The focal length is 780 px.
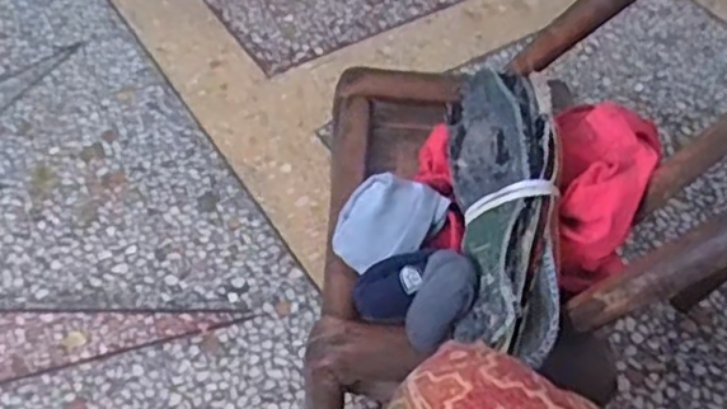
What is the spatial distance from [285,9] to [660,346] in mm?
863

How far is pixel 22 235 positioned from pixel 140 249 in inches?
6.63

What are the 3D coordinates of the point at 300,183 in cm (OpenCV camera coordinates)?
(-9.4, -3.1, 116.4)

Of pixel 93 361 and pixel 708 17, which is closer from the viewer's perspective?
pixel 93 361

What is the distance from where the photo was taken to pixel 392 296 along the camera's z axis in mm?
657

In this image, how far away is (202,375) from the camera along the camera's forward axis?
3.133 ft

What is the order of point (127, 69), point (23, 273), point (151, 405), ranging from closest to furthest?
point (151, 405) < point (23, 273) < point (127, 69)

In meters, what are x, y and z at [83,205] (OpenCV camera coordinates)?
(-0.402, 0.001, 1.115)

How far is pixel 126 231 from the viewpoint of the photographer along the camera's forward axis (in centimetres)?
108.7

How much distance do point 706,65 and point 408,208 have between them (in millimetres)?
892

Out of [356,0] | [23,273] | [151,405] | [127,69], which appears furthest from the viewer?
[356,0]

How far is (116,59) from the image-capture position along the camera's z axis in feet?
4.333

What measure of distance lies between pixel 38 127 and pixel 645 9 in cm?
108.3

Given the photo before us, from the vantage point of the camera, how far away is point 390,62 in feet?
4.403

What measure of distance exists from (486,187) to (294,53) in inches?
30.25

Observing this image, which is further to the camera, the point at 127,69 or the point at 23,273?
the point at 127,69

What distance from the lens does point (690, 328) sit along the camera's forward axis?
3.359ft

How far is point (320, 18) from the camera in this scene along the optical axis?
140.9cm

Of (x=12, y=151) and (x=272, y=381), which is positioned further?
(x=12, y=151)

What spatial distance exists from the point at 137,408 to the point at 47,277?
238 millimetres

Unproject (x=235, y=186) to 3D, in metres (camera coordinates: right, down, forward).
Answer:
(-0.189, -0.027, 1.146)

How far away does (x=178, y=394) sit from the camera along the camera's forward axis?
936 millimetres

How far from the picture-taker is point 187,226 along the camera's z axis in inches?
43.22
